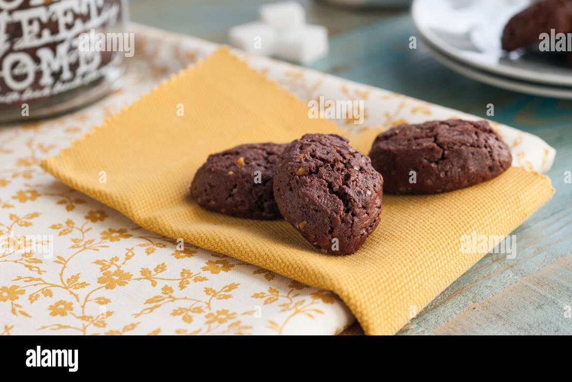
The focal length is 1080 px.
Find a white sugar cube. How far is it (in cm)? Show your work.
Position in the image: (303, 44)
Edges: (275, 50), (328, 38)
Apparent size = √((328 − 275)² + (50 − 38)²) = 54 px
Actual size ≈ 2.9 cm
Distance from the camera = focal length × actual size ÷ apparent size = 1080 × 2.9 ÷ 54 = 58.0 cm
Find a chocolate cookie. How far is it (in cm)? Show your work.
Position in the image: (438, 156)
Edges: (371, 161), (510, 150)
Apparent size = √((510 − 371)² + (161 − 150)²) = 139 px
Actual size ≈ 5.3 cm
Distance from the camera = focal length × actual size ÷ apparent size = 1080 × 5.3 ÷ 139 = 41.2 cm
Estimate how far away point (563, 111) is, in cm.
50.6
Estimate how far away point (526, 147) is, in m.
0.441
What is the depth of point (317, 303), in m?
0.359
